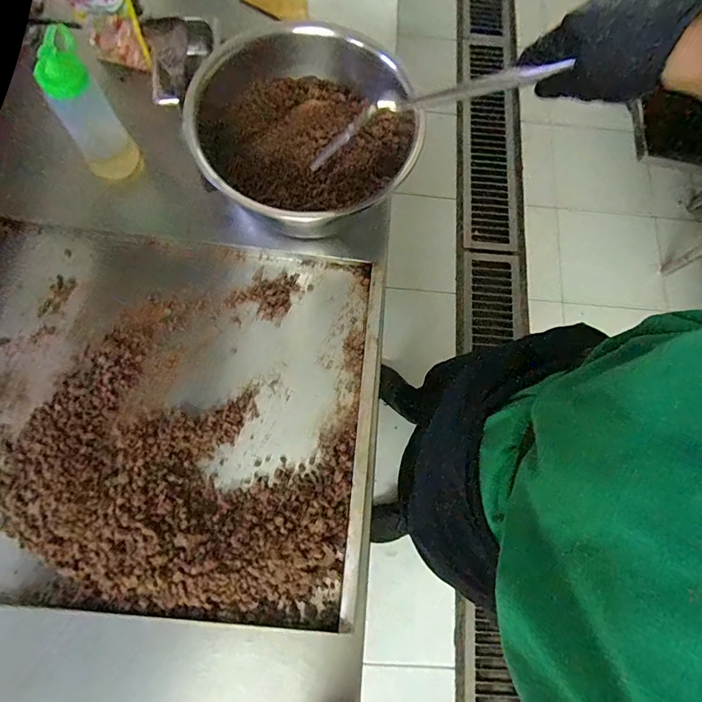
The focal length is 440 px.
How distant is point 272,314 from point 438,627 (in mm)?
1204

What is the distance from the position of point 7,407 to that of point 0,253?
0.797 feet

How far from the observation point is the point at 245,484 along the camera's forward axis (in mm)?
617

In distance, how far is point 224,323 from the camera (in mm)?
682

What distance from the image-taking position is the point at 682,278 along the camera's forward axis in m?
1.670

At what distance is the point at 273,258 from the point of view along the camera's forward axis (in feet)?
2.324

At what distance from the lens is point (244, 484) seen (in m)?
0.617

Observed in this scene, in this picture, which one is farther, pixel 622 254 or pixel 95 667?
pixel 622 254

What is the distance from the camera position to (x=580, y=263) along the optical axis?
5.699 feet

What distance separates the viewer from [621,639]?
0.240 m

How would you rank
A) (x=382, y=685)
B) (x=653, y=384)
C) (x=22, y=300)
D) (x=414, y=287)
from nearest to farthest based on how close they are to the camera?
(x=653, y=384)
(x=22, y=300)
(x=382, y=685)
(x=414, y=287)

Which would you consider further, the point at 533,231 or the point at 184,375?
the point at 533,231

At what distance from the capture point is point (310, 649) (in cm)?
54.5

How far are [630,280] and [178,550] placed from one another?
1807 mm

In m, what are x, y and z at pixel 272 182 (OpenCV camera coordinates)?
(-0.119, -0.254, 0.670)

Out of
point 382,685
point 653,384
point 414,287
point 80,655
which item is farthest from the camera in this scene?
point 414,287

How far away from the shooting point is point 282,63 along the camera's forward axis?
730 millimetres

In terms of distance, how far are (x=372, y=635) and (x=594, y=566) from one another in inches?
50.82

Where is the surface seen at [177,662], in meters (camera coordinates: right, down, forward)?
(-0.218, 0.392, 0.559)

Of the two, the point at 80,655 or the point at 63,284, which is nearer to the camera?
the point at 80,655

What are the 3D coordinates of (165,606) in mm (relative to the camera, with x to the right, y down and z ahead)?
(-231, 317, 553)

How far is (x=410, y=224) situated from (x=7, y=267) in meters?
1.323

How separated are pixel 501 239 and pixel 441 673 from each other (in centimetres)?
150.8
